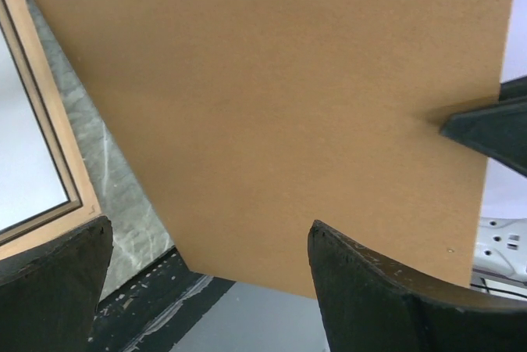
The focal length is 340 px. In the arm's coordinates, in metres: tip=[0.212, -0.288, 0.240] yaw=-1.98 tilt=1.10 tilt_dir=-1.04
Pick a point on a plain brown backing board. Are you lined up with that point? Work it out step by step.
Plain brown backing board: pixel (275, 98)
Where the gripper would land if lowered vertically: (27, 189)
Error right in the picture ≈ 0.088 m
Error up in the picture ≈ 0.069 m
Picture right, in the arm's axes = (cos(yaw), sin(yaw)) = (cos(-1.98), sin(-1.98)) = (-0.398, -0.917)
Picture up, in the arm's axes = (-sin(yaw), cos(yaw)) = (0.917, -0.398)
Move = error right × picture right + error up × picture up = 0.088 × (-0.398, -0.917) + 0.069 × (0.917, -0.398) = (0.028, -0.108) m
Target = tip + move = (0.212, -0.288) + (0.028, -0.108) = (0.240, -0.396) m
Length of the move = √(0.028² + (-0.108)²) = 0.112 m
Lined up (within 0.02 m)? 0.112 ≥ 0.02, so no
